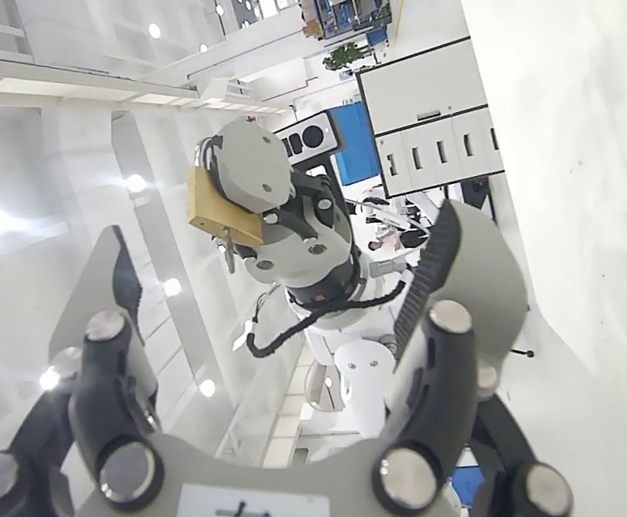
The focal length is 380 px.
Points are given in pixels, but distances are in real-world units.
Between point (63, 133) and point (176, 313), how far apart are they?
2.448m

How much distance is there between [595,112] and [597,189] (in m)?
0.070

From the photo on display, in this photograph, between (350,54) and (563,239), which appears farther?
(350,54)

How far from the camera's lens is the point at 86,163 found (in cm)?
332.9

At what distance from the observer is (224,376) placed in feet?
17.174

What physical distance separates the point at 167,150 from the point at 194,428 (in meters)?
3.509

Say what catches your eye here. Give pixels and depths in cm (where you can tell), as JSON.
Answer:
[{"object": "key", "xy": [228, 252]}, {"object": "brass lock", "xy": [219, 205], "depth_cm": 19.0}]

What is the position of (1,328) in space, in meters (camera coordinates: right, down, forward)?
(-2.449, 0.583, 2.673)

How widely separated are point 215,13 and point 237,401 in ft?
20.377

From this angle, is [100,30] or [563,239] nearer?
[563,239]

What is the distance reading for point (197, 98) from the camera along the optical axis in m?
4.744

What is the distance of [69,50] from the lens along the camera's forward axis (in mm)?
3128

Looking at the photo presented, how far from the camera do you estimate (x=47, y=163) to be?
3.043m

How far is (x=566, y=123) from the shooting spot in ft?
1.143

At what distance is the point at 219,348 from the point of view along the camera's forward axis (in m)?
5.207

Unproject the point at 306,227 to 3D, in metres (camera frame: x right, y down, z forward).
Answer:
(-0.002, -0.021, 0.238)

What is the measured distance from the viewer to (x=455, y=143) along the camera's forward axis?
1.977m

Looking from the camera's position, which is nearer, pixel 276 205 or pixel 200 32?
pixel 276 205
